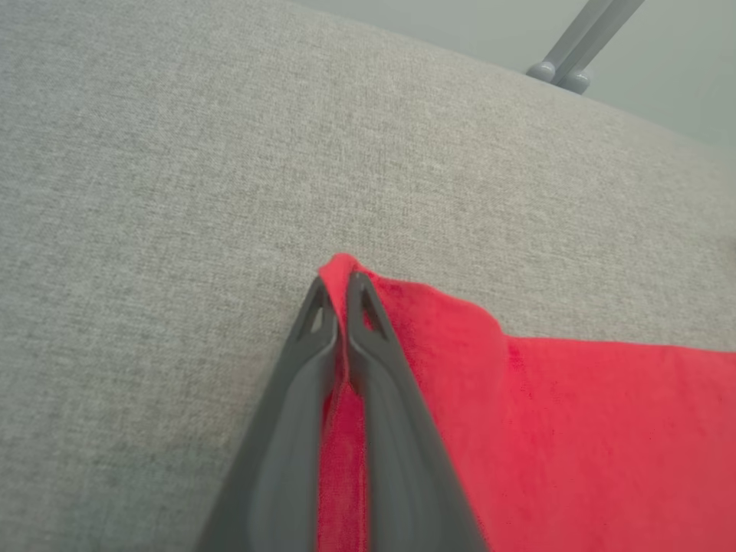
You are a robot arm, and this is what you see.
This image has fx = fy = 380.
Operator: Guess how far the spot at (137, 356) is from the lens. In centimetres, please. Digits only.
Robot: 10.0
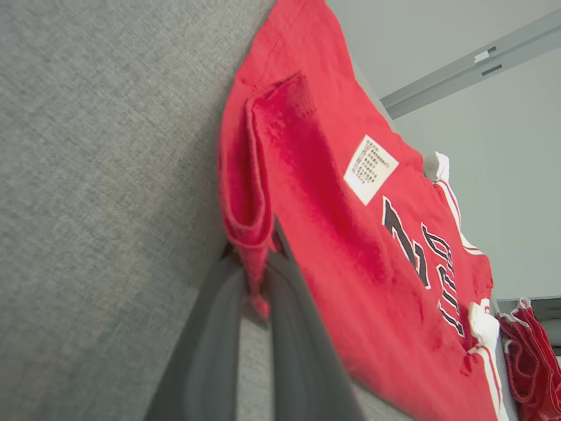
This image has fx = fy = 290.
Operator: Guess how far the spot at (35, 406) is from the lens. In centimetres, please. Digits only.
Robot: 6.2
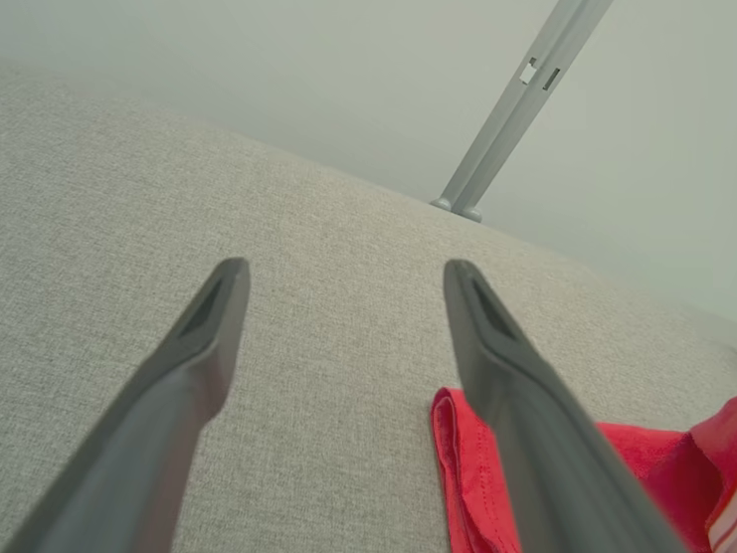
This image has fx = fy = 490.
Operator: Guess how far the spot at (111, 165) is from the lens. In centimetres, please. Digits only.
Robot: 32.1
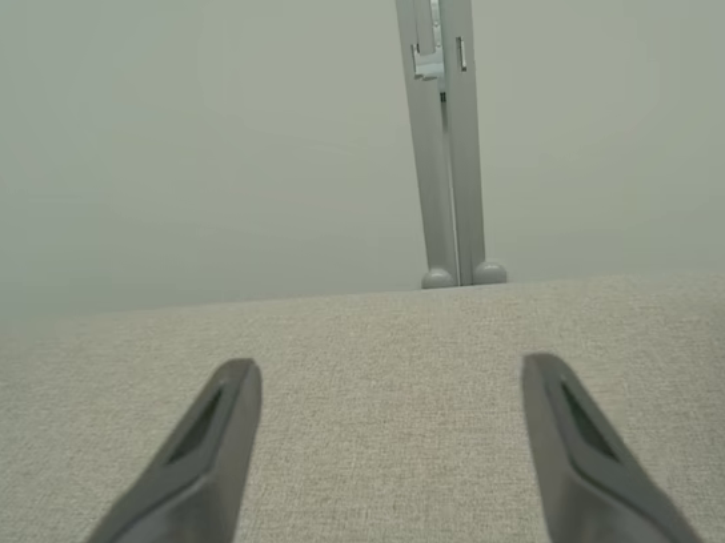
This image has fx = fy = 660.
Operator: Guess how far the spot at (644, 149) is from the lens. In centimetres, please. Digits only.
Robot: 73.1
